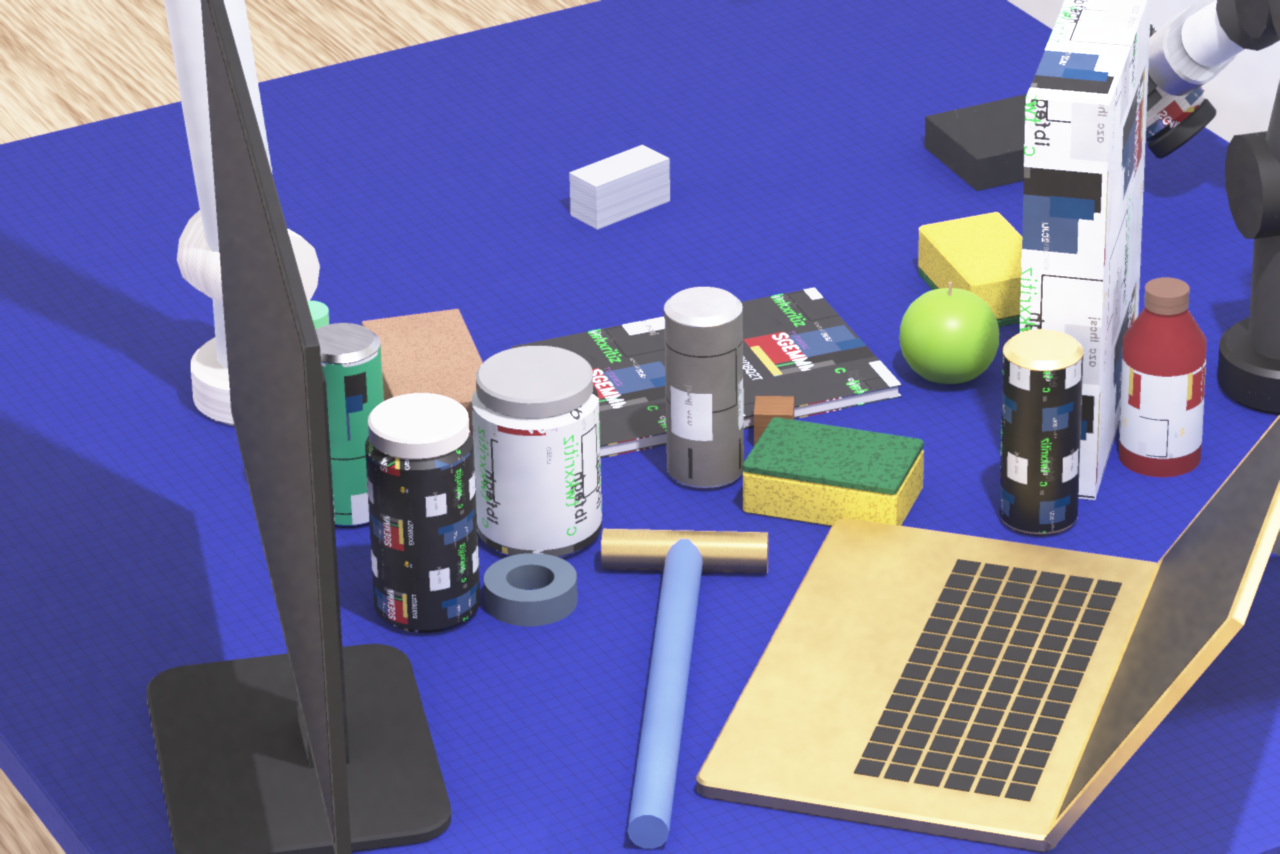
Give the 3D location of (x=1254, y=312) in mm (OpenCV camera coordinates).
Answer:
(433, -81, 3114)

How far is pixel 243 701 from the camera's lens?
2799mm

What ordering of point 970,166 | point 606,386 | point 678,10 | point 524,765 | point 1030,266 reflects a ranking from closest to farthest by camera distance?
point 524,765, point 1030,266, point 606,386, point 970,166, point 678,10

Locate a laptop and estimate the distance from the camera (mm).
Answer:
[986,670], 2809 mm

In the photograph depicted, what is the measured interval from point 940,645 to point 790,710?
4.80 inches

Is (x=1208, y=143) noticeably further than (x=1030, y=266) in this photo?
Yes

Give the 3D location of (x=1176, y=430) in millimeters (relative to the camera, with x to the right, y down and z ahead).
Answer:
(367, 2, 3025)

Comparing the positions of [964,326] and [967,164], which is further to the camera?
[967,164]

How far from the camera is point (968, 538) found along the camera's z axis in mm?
2953

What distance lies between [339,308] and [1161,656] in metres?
0.847

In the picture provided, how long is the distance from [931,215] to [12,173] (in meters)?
0.727

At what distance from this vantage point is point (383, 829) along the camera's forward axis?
8.767 feet

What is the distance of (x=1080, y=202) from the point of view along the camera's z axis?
9.545ft

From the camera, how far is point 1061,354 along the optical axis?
9.578 ft

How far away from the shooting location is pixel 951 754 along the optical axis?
2728 millimetres

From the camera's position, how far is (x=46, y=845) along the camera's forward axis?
4.239 m

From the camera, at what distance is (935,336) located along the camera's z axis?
3125mm

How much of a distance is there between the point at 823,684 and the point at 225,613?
407 mm
